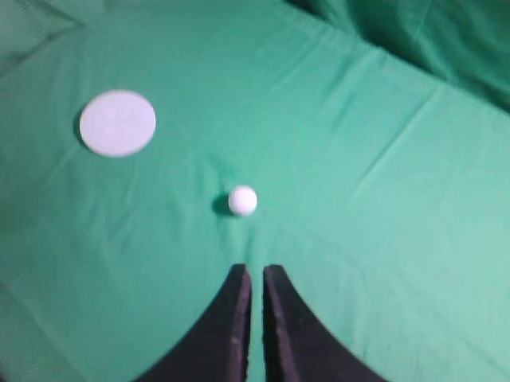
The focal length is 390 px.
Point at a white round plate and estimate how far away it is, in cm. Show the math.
Position in the image: (117, 121)
Edges: (80, 123), (155, 123)
Apparent span = 155 − 80 = 75 px
Physical span ≈ 12.5 cm
Distance from the camera = focal length × physical span / apparent span = 390 × 12.5 / 75 = 65.0 cm
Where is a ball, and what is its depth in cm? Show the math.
Position in the image: (243, 196)
Edges: (242, 185), (242, 216)
Apparent span = 216 − 185 = 31 px
Physical span ≈ 4.2 cm
Distance from the camera = focal length × physical span / apparent span = 390 × 4.2 / 31 = 52.8 cm
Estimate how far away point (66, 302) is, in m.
0.510
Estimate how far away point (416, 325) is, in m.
0.485
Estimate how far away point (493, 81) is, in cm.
65.3
